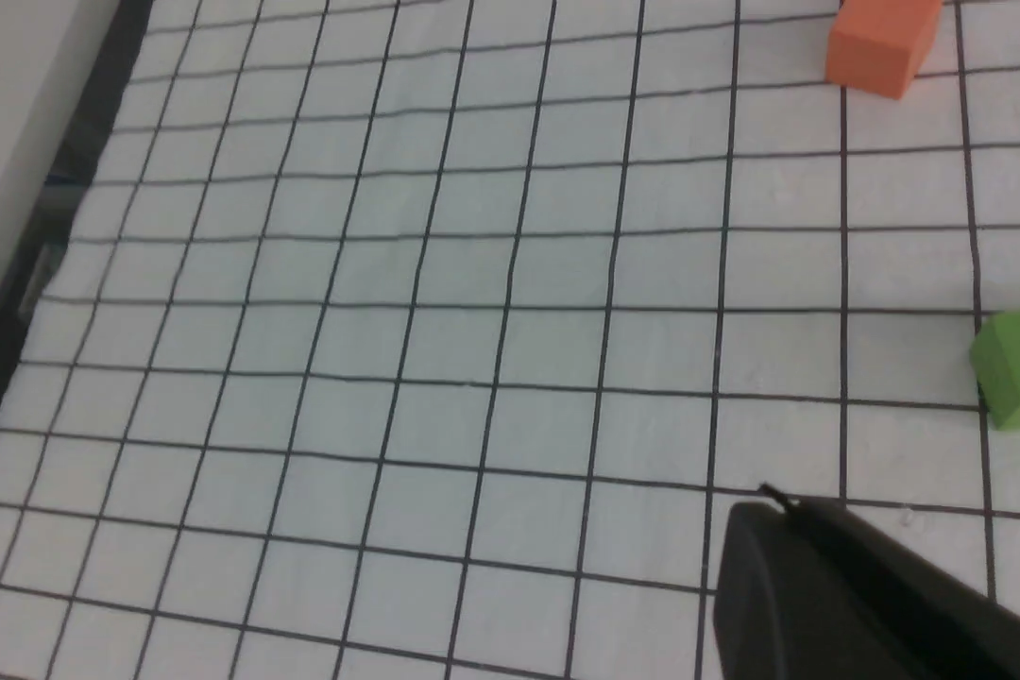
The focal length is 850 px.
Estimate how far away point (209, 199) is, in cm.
49.3
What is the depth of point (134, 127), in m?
0.54
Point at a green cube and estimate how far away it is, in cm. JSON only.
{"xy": [1010, 350], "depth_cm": 29.6}
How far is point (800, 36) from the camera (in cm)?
41.3
